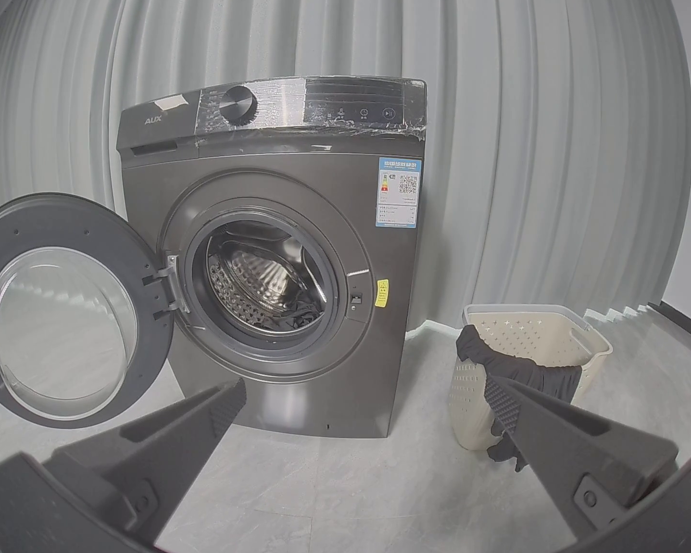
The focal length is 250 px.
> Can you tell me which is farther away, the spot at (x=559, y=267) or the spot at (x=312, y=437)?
The spot at (x=559, y=267).
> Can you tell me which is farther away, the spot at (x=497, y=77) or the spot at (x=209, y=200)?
The spot at (x=497, y=77).
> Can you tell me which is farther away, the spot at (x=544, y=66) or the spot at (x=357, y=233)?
The spot at (x=544, y=66).
